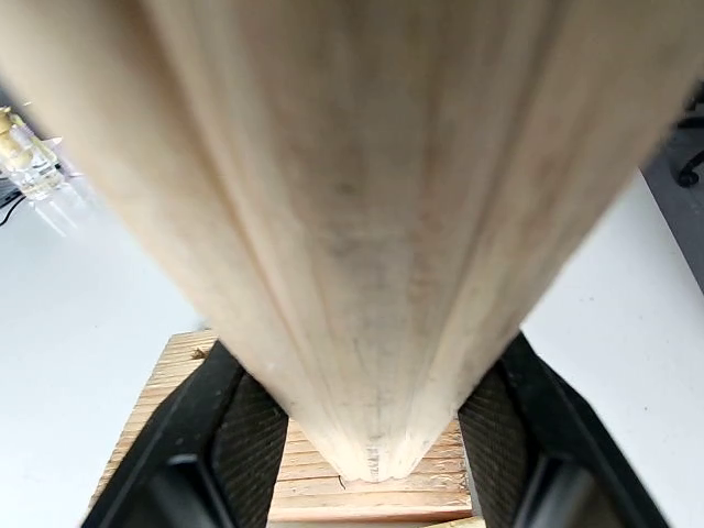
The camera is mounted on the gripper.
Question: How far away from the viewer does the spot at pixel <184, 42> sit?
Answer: 3.0 cm

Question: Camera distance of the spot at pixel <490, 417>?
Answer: 6.5 cm

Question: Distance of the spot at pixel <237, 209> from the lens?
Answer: 4.1 cm

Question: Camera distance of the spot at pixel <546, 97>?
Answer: 3.4 cm

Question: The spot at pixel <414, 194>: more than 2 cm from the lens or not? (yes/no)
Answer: yes

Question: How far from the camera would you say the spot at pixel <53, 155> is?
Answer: 67.6 cm

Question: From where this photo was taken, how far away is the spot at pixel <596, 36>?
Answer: 3.1 cm

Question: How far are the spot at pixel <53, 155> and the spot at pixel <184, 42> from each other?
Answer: 92.7 cm

